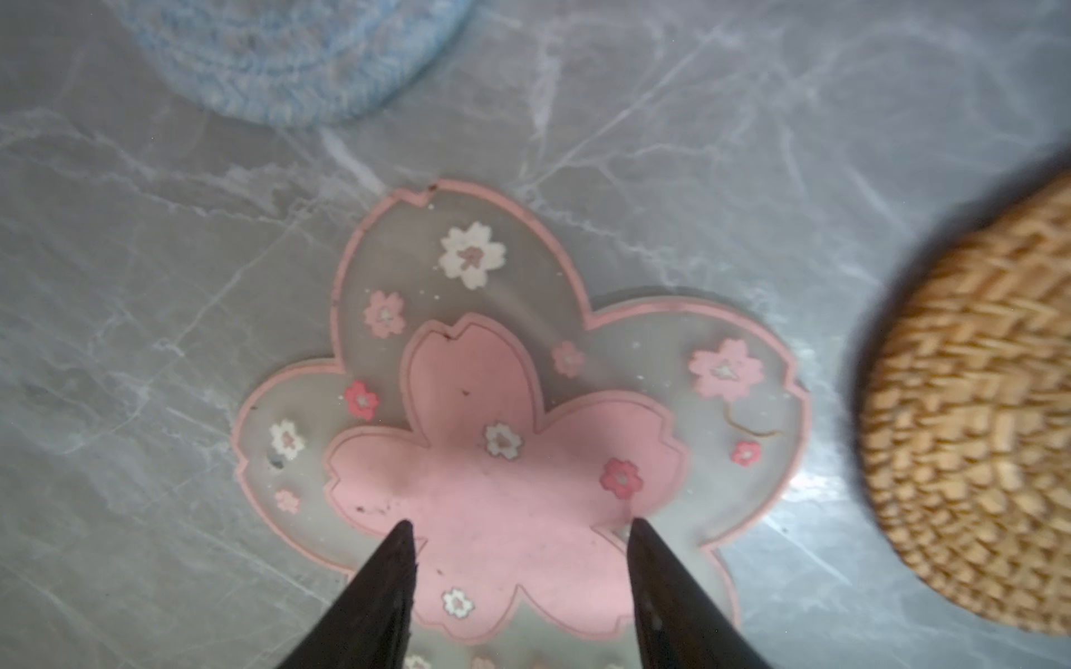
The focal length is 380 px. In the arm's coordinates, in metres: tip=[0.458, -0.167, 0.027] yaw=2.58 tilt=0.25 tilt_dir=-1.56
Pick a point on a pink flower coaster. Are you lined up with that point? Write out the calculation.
Pink flower coaster: pixel (500, 414)
Spot straight below the gripper: (524, 511)
Error right in the picture ≈ -0.006 m
Error up in the picture ≈ 0.028 m
Picture right, in the arm's axes = (cos(yaw), sin(yaw)) = (cos(2.58), sin(2.58)) = (-0.846, 0.533)
Picture up, in the arm's axes = (-sin(yaw), cos(yaw)) = (-0.533, -0.846)
Move = error right × picture right + error up × picture up = -0.006 × (-0.846, 0.533) + 0.028 × (-0.533, -0.846) = (-0.010, -0.027) m
Target = tip + move = (0.458, -0.167) + (-0.010, -0.027) = (0.448, -0.194) m
Length of the move = √((-0.010)² + (-0.027)²) = 0.029 m
Lined up (within 0.02 m)? 0.029 ≥ 0.02, so no
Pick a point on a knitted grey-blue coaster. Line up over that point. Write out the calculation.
Knitted grey-blue coaster: pixel (273, 61)
Spot straight below the gripper: (524, 511)
Error right in the picture ≈ -0.052 m
Error up in the picture ≈ 0.103 m
Picture right, in the arm's axes = (cos(yaw), sin(yaw)) = (cos(2.58), sin(2.58)) = (-0.846, 0.533)
Picture up, in the arm's axes = (-sin(yaw), cos(yaw)) = (-0.533, -0.846)
Move = error right × picture right + error up × picture up = -0.052 × (-0.846, 0.533) + 0.103 × (-0.533, -0.846) = (-0.011, -0.115) m
Target = tip + move = (0.458, -0.167) + (-0.011, -0.115) = (0.447, -0.282) m
Length of the move = √((-0.011)² + (-0.115)²) = 0.116 m
Already lined up (within 0.02 m)? 0.116 ≥ 0.02, so no
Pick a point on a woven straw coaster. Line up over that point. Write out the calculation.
Woven straw coaster: pixel (968, 391)
Spot straight below the gripper: (524, 511)
Error right in the picture ≈ 0.093 m
Error up in the picture ≈ 0.042 m
Picture right, in the arm's axes = (cos(yaw), sin(yaw)) = (cos(2.58), sin(2.58)) = (-0.846, 0.533)
Picture up, in the arm's axes = (-sin(yaw), cos(yaw)) = (-0.533, -0.846)
Move = error right × picture right + error up × picture up = 0.093 × (-0.846, 0.533) + 0.042 × (-0.533, -0.846) = (-0.101, 0.014) m
Target = tip + move = (0.458, -0.167) + (-0.101, 0.014) = (0.357, -0.153) m
Length of the move = √((-0.101)² + 0.014²) = 0.102 m
Already lined up (within 0.02 m)? 0.102 ≥ 0.02, so no
